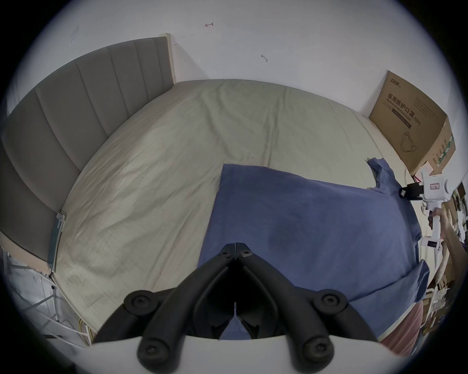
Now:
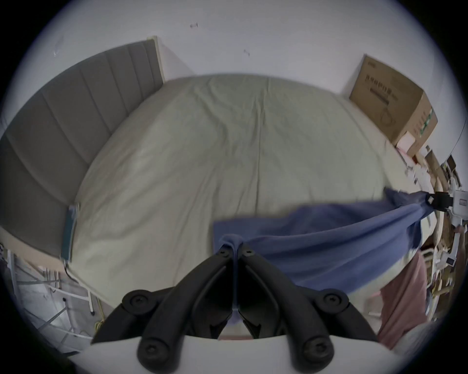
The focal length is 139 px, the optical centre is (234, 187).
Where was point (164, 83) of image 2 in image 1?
[174, 85]
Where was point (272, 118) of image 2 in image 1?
[287, 137]
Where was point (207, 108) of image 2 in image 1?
[210, 118]
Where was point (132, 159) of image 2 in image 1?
[117, 173]
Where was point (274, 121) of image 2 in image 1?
[288, 141]
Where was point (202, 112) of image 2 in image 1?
[204, 123]
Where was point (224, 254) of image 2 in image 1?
on the gripper
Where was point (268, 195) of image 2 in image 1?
hidden
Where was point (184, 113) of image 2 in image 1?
[183, 122]
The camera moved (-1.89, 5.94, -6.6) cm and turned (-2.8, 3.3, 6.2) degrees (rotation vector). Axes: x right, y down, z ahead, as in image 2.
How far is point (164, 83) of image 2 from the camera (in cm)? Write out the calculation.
Match in image 1: (174, 85)
Lens distortion: too large to triangulate
Depth ~ 68.3 cm
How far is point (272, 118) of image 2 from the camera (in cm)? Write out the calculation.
Match in image 1: (287, 137)
Lens distortion: too large to triangulate
Depth ~ 39.0 cm
